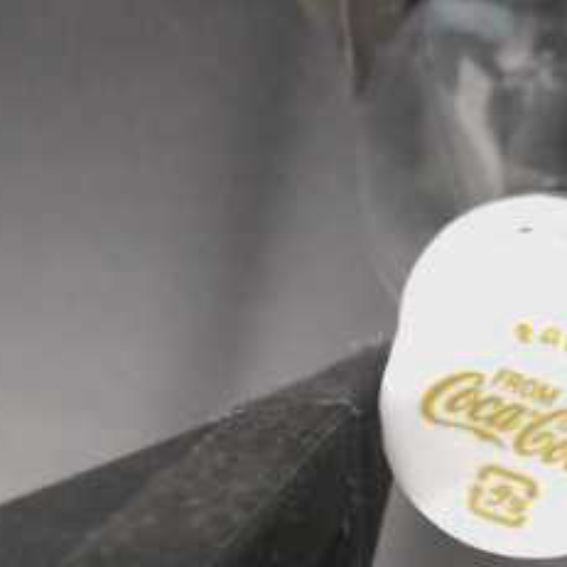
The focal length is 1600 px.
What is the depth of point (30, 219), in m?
0.378
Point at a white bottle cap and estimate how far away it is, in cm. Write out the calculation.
Position in the image: (533, 398)
Opposite edges: (514, 558), (554, 195)
Size in the image = sqrt((554 - 514)^2 + (558 - 195)^2) = 365 px
True size: about 3.9 cm
Depth = focal length * true size / size in the image = 1600 * 3.9 / 365 = 17.1 cm
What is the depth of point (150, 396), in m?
0.394
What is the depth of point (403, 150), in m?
0.224
